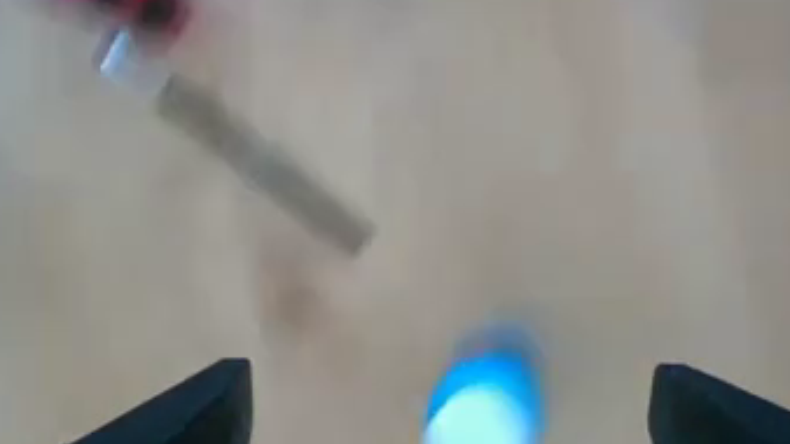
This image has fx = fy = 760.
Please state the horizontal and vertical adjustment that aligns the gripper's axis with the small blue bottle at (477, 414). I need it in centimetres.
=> right by 1.6 cm and down by 5.1 cm
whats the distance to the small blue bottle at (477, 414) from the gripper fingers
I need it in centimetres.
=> 9.5 cm
